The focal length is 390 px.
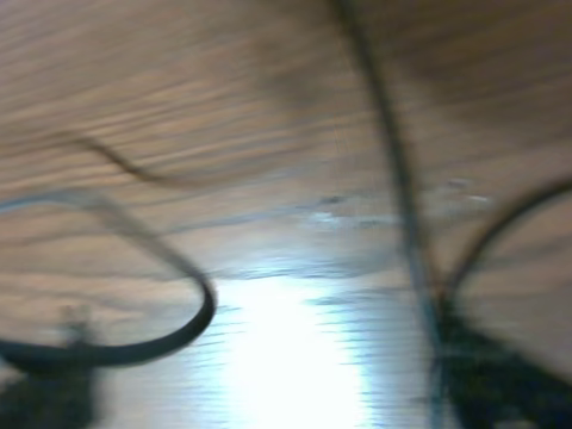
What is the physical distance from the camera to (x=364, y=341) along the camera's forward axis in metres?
0.196

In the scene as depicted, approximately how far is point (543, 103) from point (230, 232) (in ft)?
0.478

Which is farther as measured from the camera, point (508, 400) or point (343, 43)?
point (343, 43)

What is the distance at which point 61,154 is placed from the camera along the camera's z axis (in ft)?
0.672

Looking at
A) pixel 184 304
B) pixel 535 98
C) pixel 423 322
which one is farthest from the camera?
pixel 184 304

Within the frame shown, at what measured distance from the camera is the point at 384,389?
19.9 centimetres

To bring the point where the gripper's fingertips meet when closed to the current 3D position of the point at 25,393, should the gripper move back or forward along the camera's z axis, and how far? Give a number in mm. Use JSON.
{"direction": "back", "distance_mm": 28}

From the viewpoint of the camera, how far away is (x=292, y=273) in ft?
0.640

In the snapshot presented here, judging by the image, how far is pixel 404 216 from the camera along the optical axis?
7.06 inches

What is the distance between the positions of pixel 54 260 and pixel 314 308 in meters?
0.155

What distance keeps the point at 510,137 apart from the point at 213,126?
5.09 inches

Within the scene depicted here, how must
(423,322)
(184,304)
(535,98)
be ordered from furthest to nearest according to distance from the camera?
(184,304)
(423,322)
(535,98)

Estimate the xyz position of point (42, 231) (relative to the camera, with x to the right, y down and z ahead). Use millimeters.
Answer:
(-145, 10, 217)

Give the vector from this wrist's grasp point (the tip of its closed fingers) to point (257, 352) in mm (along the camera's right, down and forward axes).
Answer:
(-7, 40, 113)

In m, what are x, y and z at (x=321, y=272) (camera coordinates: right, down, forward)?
(0.017, 0.028, 0.192)

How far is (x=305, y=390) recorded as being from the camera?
207mm

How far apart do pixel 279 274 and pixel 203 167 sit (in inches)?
2.61

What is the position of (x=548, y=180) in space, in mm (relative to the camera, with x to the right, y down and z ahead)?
(107, -14, 167)

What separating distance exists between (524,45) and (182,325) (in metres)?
0.206

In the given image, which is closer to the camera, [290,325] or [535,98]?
[535,98]

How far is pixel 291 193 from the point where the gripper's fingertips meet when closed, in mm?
103

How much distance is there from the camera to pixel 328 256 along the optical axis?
0.190 metres

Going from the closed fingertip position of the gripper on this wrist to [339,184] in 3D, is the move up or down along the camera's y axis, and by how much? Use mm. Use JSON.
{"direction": "up", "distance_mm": 48}

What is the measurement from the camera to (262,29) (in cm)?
17.3

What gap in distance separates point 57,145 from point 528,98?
0.747 feet

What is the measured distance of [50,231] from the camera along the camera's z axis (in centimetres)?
21.6

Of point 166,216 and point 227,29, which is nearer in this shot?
point 227,29
